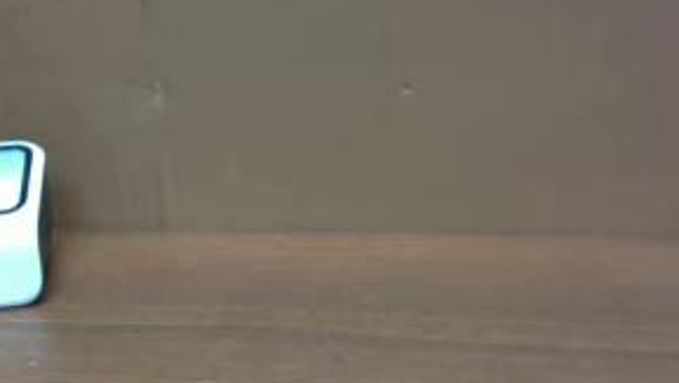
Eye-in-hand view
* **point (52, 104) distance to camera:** 611 millimeters
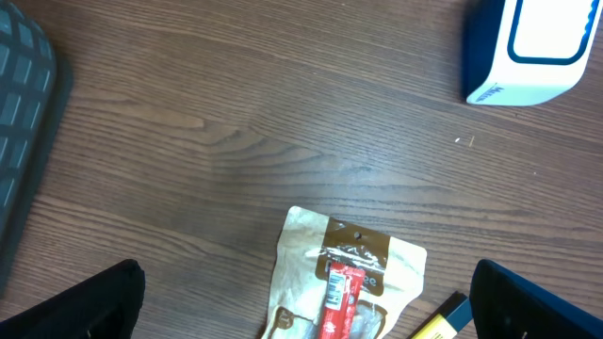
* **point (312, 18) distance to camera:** 337 millimeters
